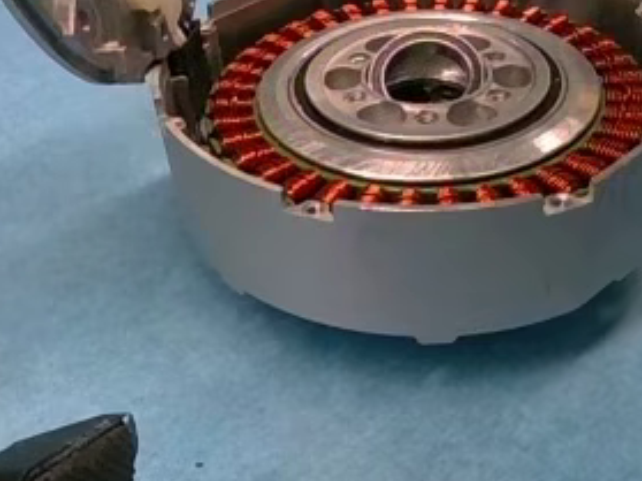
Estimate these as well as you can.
The spot at (610, 355) nearer to the lens than the spot at (95, 235)?
1) No
2) Yes
2
Say how far the housing seen at (431, 132) is from the spot at (394, 440).
1) 0.03 m
2) 0.05 m
2
So how far away from us is the housing seen at (431, 132) in this picture?
1) 0.15 m
2) 0.10 m
1
How far is the spot at (394, 440) from me, looking through this camera?
1) 0.14 m
2) 0.09 m
1
Depth estimate for the spot at (270, 228), please.
1) 0.14 m
2) 0.25 m
3) 0.07 m
4) 0.45 m
1
i need the depth for the spot at (270, 247)
1) 0.14 m
2) 0.27 m
1
The spot at (560, 104) is how far from the camera?
1) 0.07 m
2) 0.34 m
3) 0.15 m
3
